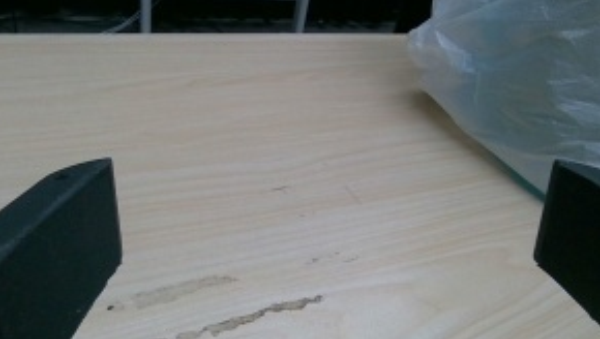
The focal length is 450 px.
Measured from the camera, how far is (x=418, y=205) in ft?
0.978

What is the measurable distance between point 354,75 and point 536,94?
18.3 cm

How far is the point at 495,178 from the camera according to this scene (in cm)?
34.0

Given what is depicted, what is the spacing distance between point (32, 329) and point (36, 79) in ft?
1.091

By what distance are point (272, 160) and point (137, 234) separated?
0.353 feet

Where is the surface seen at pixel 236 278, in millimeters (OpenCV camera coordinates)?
(-31, 53, 224)

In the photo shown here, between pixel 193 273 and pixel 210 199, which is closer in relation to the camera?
pixel 193 273

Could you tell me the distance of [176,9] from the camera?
7.323ft

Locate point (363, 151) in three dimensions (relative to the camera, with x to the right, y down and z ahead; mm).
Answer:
(47, -13, 338)

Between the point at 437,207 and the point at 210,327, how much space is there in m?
0.170

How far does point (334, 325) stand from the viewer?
0.213m

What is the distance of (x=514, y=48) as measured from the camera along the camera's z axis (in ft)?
1.017

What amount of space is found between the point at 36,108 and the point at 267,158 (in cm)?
16.7

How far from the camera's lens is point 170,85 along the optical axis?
1.201ft

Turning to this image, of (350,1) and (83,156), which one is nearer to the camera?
(83,156)

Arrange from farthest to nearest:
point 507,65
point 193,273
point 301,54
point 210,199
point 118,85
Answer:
point 301,54, point 118,85, point 507,65, point 210,199, point 193,273

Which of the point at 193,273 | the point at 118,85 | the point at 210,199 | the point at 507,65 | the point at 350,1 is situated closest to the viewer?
the point at 193,273

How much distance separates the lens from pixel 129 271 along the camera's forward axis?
0.707 ft

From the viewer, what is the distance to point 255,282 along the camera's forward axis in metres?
0.224

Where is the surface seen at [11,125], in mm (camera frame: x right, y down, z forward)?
(-190, -29, 287)

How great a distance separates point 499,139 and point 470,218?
2.96 inches

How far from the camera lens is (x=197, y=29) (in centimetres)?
226.2
